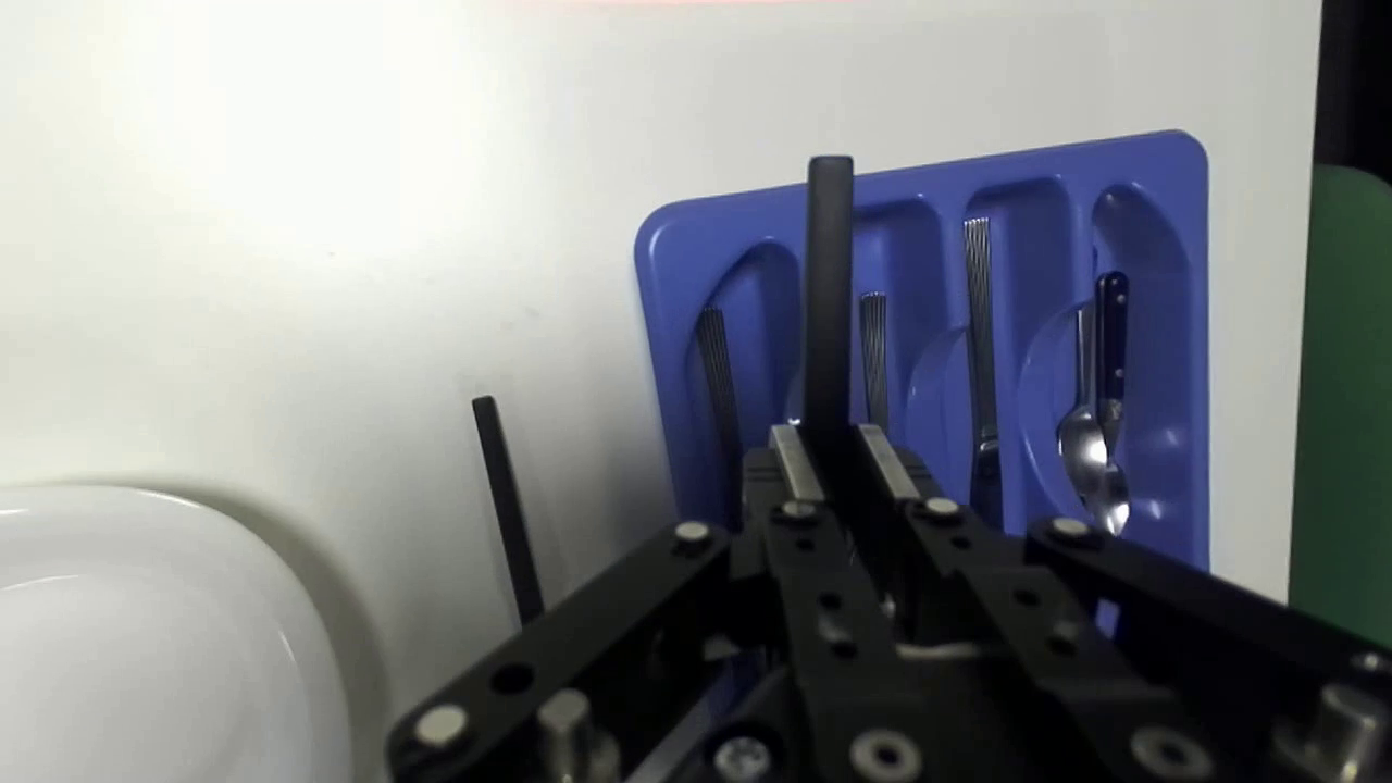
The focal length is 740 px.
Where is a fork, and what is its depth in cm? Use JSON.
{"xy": [828, 283], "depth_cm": 15.9}
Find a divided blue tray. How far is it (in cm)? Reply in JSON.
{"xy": [1172, 315], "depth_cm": 41.0}
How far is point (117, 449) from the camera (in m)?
0.302
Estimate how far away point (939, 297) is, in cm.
34.5
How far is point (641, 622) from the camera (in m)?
0.099
